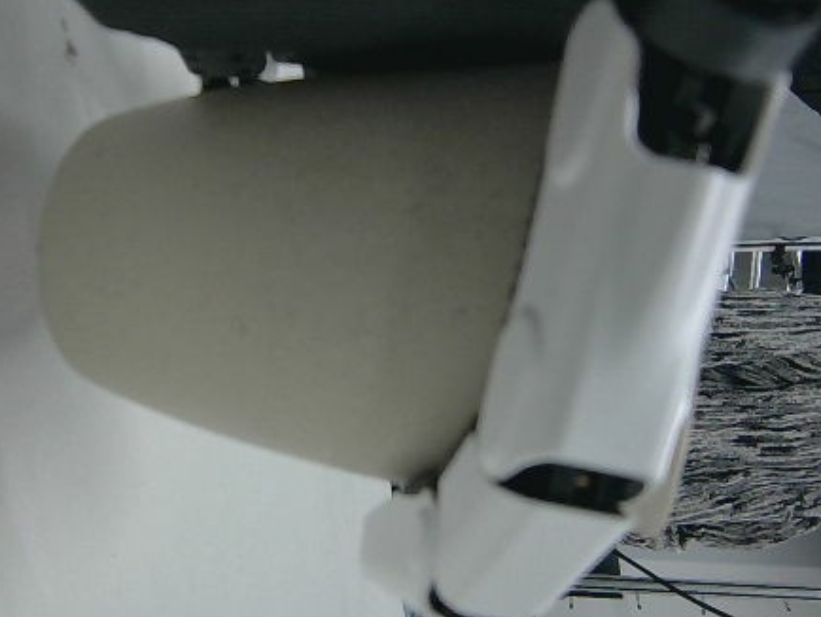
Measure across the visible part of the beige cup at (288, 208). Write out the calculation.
True size ≈ 5.4 cm
Edge pixels: (234, 438), (319, 82)
Size in the image = sqrt((319 - 234)^2 + (438 - 82)^2) = 366 px
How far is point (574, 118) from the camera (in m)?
0.080
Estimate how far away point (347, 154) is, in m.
0.114
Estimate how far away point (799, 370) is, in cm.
146.4
